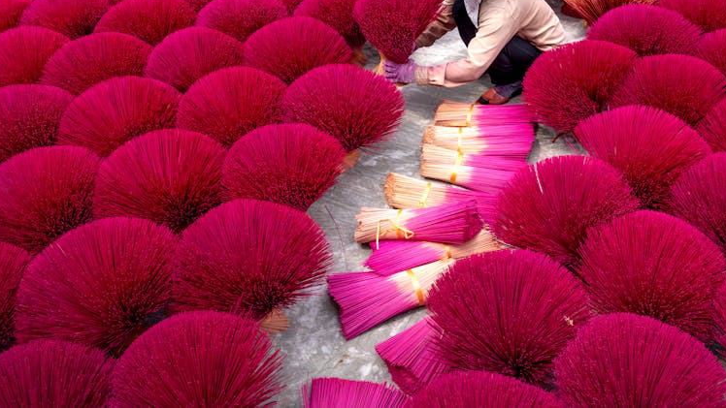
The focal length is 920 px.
**Tell me if the pink incense bundle at column 508, row 312 would slide into a 0.2 meters opening without touching the sides. Return a boolean.**
false

**what length is the bundle of incense sticks lying flat at column 425, row 252**
0.46 meters

**What's the camera's distance to the bundle of incense sticks lying flat at column 425, row 252?**
3.04 meters

**Find the depth of the pink incense bundle at column 508, row 312.**
2.51 meters

